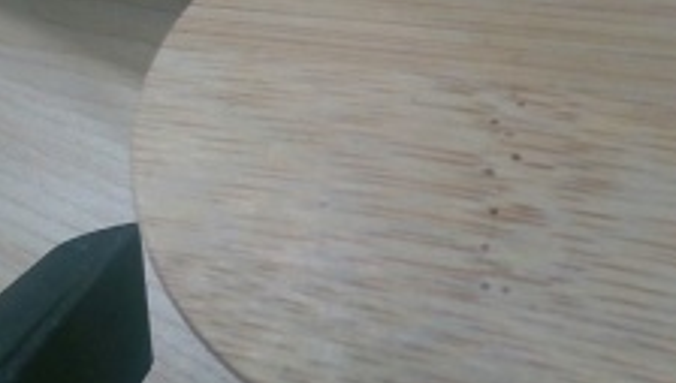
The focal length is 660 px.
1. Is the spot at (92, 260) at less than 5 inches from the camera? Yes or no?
Yes
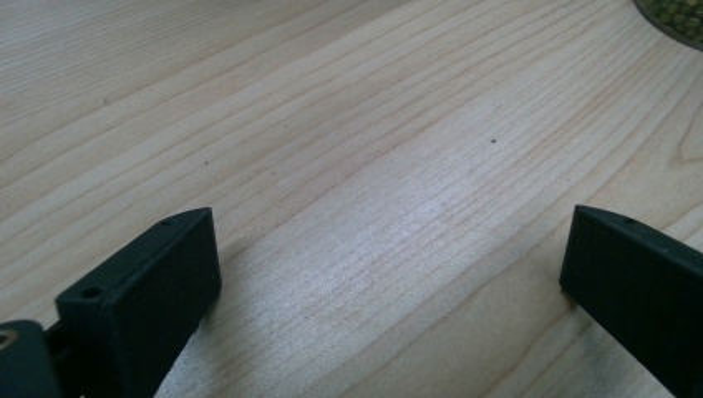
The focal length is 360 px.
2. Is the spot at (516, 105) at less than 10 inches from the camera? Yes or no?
Yes
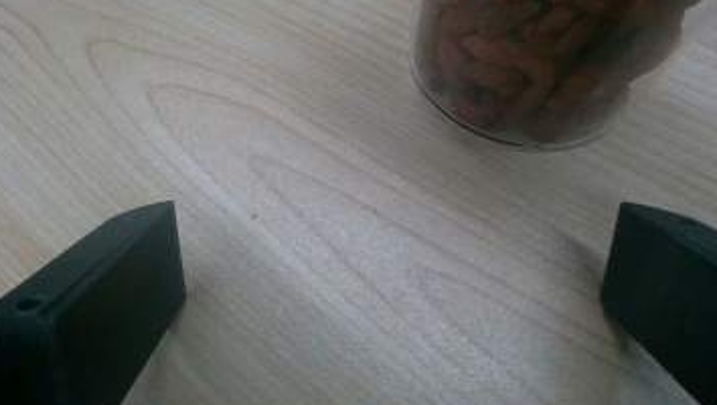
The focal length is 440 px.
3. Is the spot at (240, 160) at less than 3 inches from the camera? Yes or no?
No
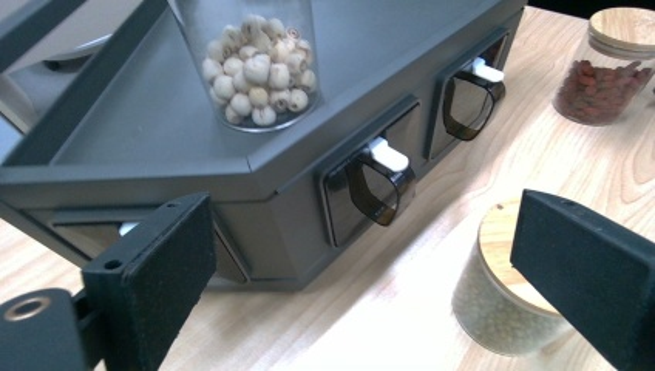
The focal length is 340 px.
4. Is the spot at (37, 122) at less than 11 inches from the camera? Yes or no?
Yes
